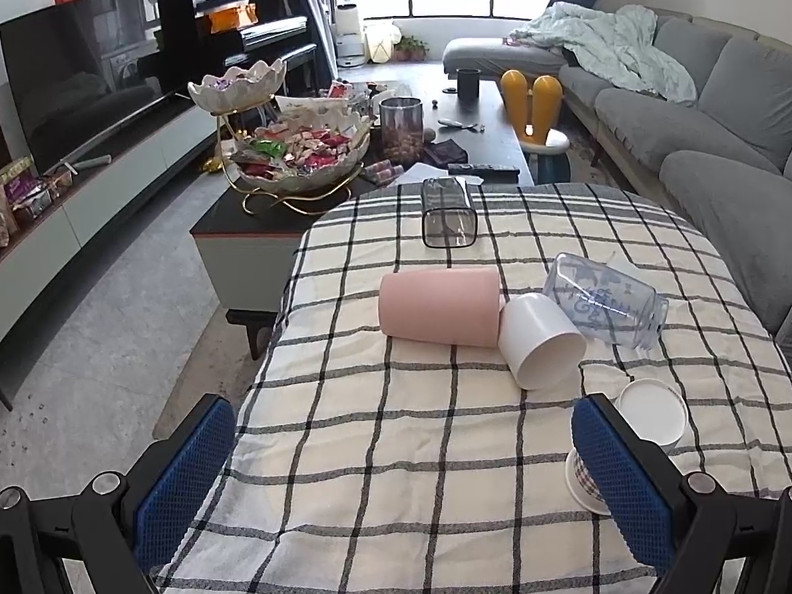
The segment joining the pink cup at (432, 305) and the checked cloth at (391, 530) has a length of 186 millimeters.
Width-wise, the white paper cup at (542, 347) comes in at 62 millimeters.
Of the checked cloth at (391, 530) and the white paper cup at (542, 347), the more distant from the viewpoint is the white paper cup.
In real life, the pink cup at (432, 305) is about 105 millimeters long.
